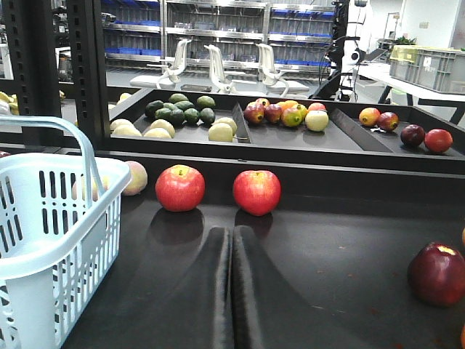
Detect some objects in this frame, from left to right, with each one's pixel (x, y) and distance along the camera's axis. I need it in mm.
- white plastic basket: [59, 214], 583 mm
- green avocado: [151, 107], 1344 mm
- red apple: [179, 187], 688 mm
- red apple: [254, 113], 1364 mm
- red apple: [257, 193], 698 mm
- red apple: [265, 102], 1498 mm
- dark red apple: [273, 113], 1402 mm
- orange fruit: [285, 105], 1463 mm
- orange fruit: [291, 117], 1364 mm
- red apple: [320, 106], 1485 mm
- orange fruit: [369, 117], 1435 mm
- dark red apple: [389, 121], 1376 mm
- dark red apple: [412, 135], 1201 mm
- dark red apple: [436, 275], 488 mm
- red apple: [437, 140], 1151 mm

